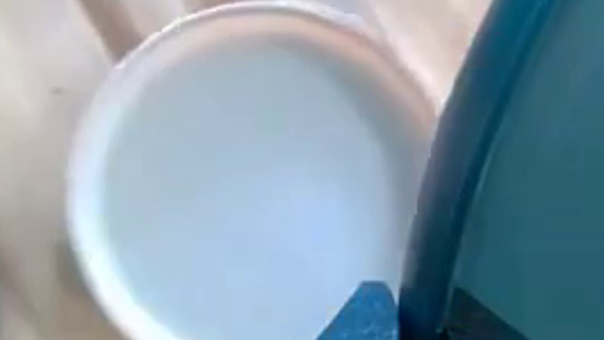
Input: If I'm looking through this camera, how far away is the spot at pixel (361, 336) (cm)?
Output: 8.5
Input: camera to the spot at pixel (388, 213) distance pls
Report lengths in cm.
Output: 37.7
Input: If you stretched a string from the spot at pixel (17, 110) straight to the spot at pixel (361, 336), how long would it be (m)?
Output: 0.311
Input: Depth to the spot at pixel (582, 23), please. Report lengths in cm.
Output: 11.8
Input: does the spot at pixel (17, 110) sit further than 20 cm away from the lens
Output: Yep.
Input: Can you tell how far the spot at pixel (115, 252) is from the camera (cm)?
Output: 34.8
